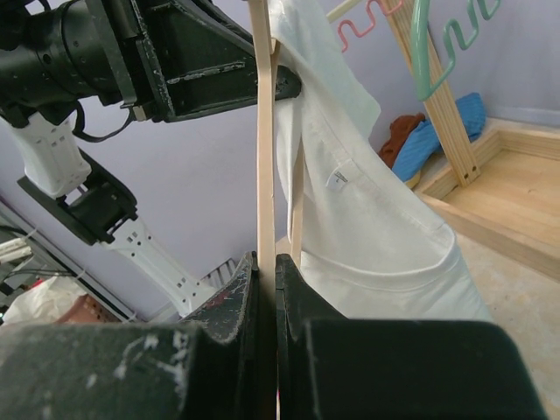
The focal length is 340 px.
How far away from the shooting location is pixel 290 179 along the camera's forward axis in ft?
0.737

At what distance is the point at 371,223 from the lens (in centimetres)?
23.5

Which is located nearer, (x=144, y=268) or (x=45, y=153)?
(x=45, y=153)

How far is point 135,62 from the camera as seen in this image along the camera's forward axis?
0.664 feet

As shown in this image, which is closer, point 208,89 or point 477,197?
point 208,89

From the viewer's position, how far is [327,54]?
0.704ft

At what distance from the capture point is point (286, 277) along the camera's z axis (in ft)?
0.363

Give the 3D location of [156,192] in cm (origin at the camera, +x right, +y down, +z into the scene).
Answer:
(-28.9, -4.9, 79.9)

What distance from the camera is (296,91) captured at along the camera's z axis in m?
0.204

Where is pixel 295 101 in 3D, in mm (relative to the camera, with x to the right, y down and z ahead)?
(9, -68, 210)

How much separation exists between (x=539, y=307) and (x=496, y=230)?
0.119 m

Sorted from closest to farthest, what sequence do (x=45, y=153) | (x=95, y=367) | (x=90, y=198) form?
(x=95, y=367) → (x=45, y=153) → (x=90, y=198)

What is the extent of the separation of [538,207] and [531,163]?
0.401 feet

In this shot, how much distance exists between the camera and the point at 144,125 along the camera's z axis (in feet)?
2.413

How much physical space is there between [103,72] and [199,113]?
67 millimetres

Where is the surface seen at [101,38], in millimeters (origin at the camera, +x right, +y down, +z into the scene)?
(-100, -97, 189)

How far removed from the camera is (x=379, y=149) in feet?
3.102

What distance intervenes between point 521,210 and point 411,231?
1.503ft

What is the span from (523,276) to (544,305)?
0.175 ft

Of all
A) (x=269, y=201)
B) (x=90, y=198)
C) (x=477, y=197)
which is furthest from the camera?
(x=477, y=197)

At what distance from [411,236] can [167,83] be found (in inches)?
7.44

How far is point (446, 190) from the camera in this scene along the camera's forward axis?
68.3cm

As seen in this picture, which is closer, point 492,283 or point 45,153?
point 45,153
